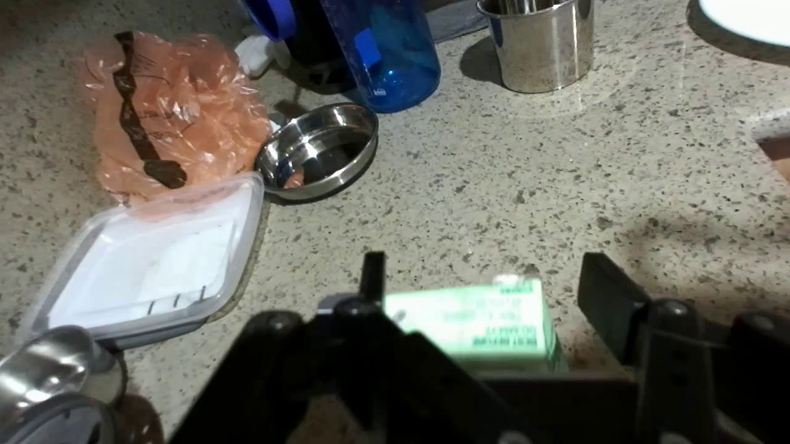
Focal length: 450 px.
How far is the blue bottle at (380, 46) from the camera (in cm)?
42.0
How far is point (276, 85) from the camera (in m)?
0.63
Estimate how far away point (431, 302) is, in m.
0.16
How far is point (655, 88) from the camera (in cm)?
35.6
